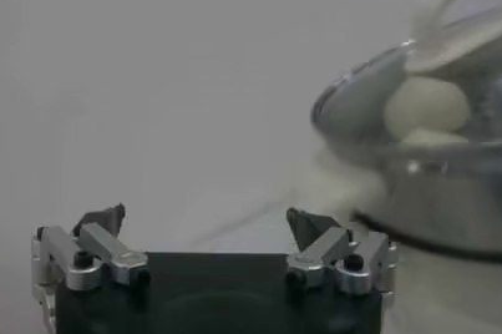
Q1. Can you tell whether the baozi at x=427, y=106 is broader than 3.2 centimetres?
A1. yes

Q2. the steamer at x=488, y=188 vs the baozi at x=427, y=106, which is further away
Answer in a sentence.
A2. Of the steamer at x=488, y=188 and the baozi at x=427, y=106, the more distant from the viewpoint is the baozi.

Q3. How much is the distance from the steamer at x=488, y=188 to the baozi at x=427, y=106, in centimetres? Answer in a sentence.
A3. The steamer at x=488, y=188 and the baozi at x=427, y=106 sit about 18.3 centimetres from each other.

